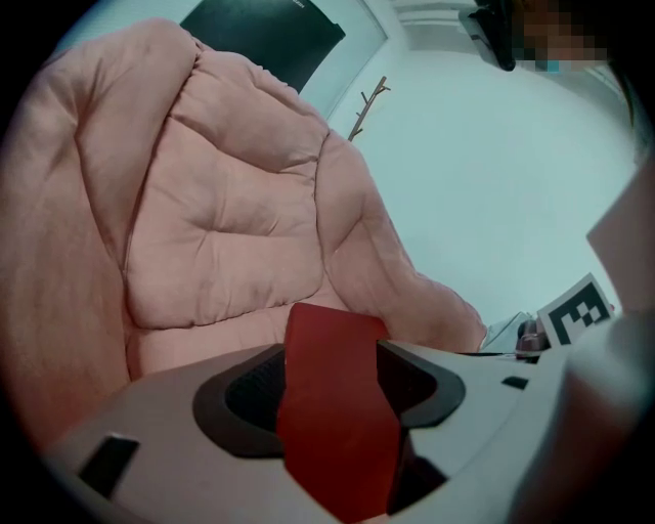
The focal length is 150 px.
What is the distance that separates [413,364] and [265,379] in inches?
3.45

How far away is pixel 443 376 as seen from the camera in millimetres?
51

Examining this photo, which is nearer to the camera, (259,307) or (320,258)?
(259,307)

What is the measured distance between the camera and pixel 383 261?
0.30 meters

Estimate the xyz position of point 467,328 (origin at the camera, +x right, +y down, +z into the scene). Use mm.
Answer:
(257, 121, 219)

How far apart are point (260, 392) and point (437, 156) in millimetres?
1210

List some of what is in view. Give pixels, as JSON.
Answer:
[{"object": "book", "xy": [333, 409]}]

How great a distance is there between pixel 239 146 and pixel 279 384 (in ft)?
1.10

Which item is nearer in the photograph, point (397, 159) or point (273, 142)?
point (273, 142)

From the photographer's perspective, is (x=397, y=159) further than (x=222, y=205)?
Yes

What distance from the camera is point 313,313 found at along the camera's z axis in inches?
9.57

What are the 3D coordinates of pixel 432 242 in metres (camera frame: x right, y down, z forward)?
(0.586, -0.123, 0.780)

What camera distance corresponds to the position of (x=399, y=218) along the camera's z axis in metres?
0.90

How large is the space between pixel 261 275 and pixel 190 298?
11.6cm

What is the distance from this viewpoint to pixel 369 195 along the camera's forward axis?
374 millimetres

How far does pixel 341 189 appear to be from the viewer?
362 mm

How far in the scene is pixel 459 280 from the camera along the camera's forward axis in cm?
69.3

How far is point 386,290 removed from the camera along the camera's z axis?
28.5 centimetres
